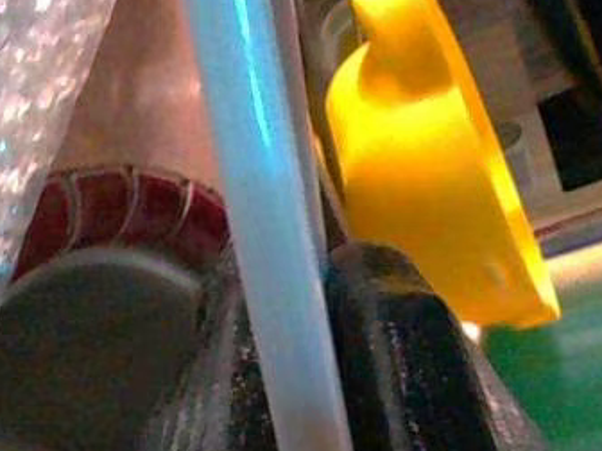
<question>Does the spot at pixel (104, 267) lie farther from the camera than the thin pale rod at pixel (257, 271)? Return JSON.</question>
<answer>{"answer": true}</answer>
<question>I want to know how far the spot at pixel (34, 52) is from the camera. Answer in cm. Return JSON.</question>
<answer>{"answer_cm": 12.1}</answer>
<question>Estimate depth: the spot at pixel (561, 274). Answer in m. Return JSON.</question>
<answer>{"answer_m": 0.328}</answer>
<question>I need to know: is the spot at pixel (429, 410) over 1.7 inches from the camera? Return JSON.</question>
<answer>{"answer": true}</answer>
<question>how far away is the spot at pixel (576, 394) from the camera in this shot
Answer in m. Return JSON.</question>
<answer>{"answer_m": 0.294}</answer>
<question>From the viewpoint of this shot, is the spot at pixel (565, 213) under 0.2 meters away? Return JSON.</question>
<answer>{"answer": false}</answer>
